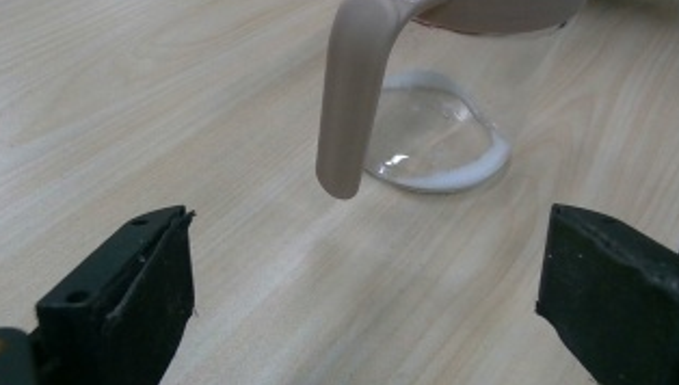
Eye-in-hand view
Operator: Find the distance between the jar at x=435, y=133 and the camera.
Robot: Roughly 17.6 cm
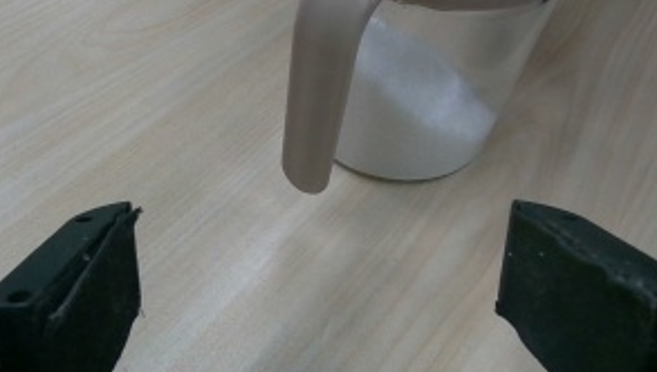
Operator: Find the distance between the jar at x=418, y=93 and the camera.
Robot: Roughly 16.4 cm
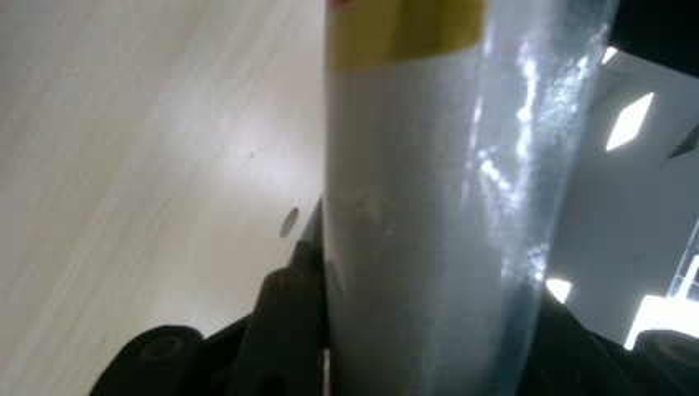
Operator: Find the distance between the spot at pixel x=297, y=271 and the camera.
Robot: Roughly 8.1 cm
